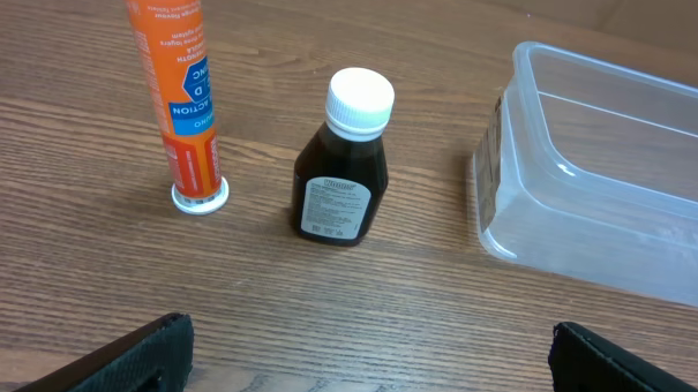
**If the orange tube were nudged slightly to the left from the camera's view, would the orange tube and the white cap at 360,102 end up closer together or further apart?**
further apart

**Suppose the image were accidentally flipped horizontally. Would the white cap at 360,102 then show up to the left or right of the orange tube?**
left

